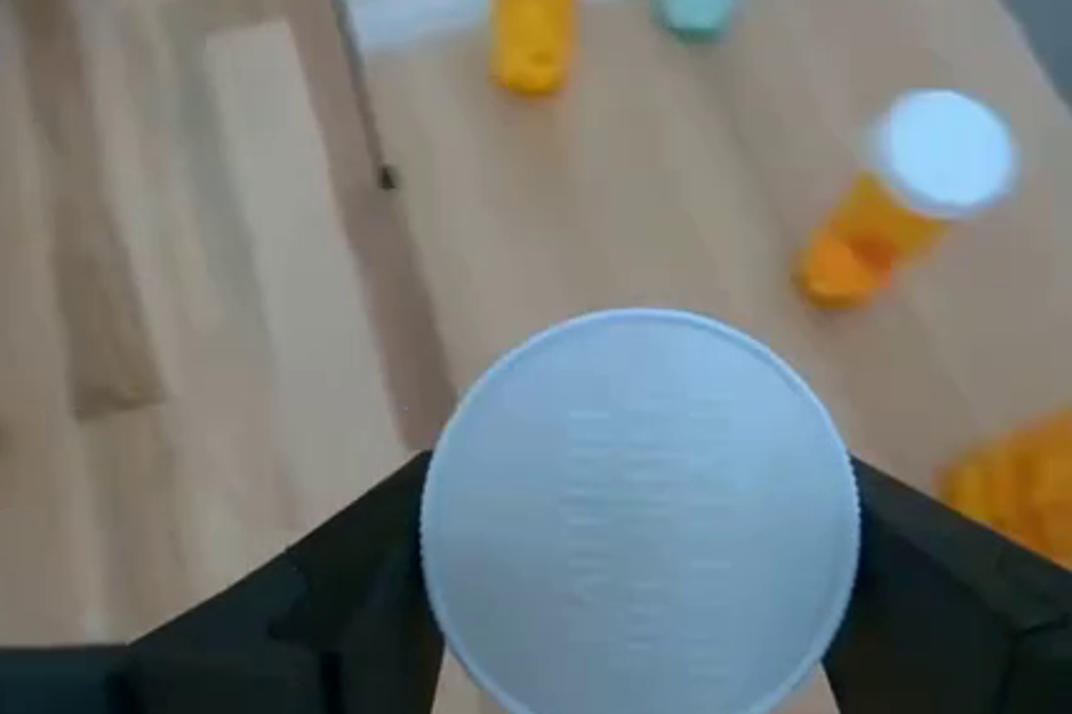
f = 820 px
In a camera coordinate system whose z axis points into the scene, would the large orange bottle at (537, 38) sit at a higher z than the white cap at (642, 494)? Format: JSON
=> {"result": "yes"}
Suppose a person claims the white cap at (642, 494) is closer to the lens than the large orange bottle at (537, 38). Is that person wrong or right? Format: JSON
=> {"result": "right"}
